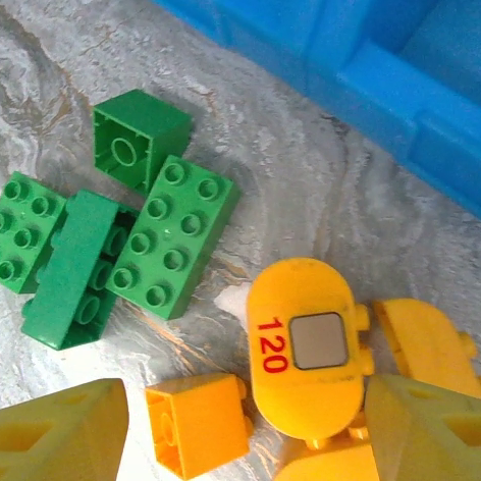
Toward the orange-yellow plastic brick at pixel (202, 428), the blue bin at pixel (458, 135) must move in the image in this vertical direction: down.
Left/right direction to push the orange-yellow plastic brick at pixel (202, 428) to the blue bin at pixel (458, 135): right.
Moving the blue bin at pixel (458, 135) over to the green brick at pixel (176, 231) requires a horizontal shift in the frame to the left.
